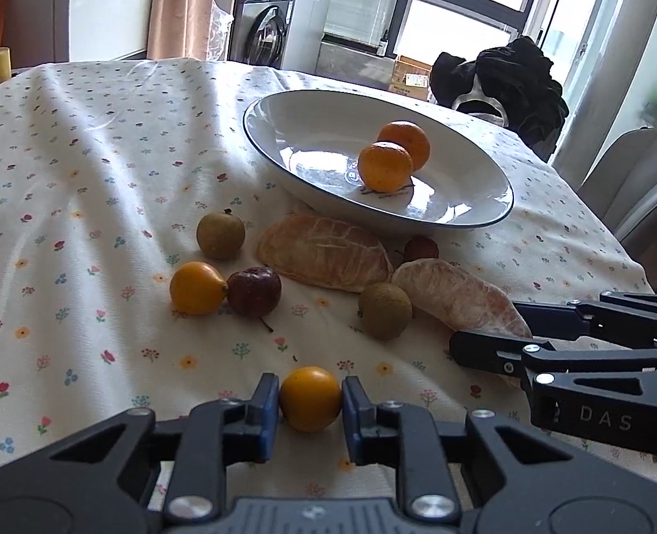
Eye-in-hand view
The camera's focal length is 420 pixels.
Query: Work out which of the spot at <121, 141> and the small yellow-orange fruit at <310, 398> is closer to the camera.
Result: The small yellow-orange fruit at <310, 398>.
Query: From where the camera sits, does the spot at <298, 64> lie nearer than the spot at <209, 245>?
Result: Nope.
Query: how far is it the spot at <284, 333> to the spot at <121, 141>
Result: Approx. 22.3 cm.
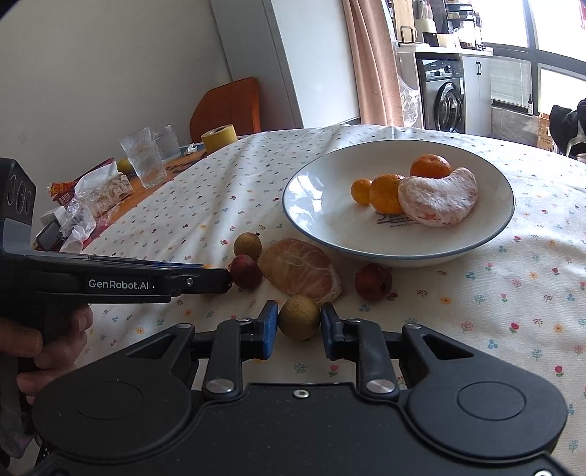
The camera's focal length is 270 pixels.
Query: Work out which of the dark red fruit at <245, 271> and the brownish-green round fruit at <299, 317> is closer to the camera.
Result: The brownish-green round fruit.
Query: From where the camera sits, does the yellow tape roll at <219, 136> lie nearer than the white bowl at <311, 198>?
Result: Nope.
Query: how far is it the white bowl at <311, 198> to the dark red fruit at <245, 271>
Result: Approx. 10.2 cm.
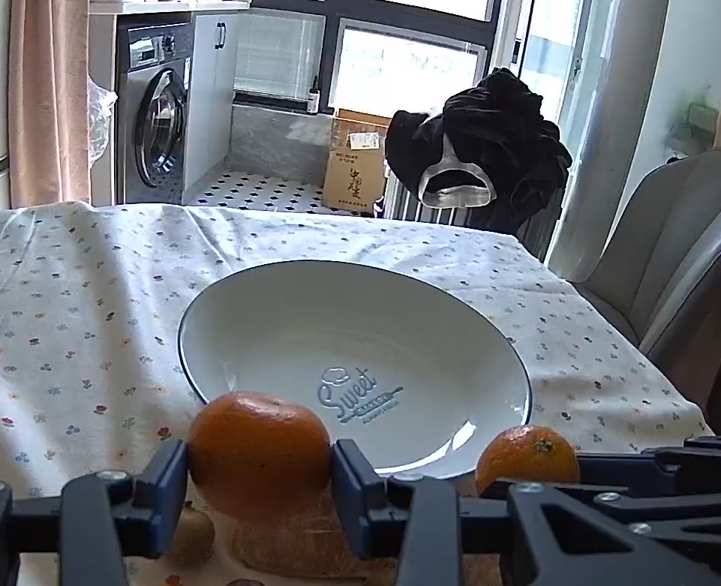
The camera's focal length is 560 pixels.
Query: Work out which of the plate at <427, 299> and the spot at <398, 71> is closer to the camera.
Result: The plate at <427, 299>.
Query: From where the camera sits, does the spot at <40, 244> lie nearer than the spot at <309, 130>?
Result: Yep.
Query: how far is it the plate at <427, 299> to the spot at <279, 236>
Result: Approx. 18.5 cm.
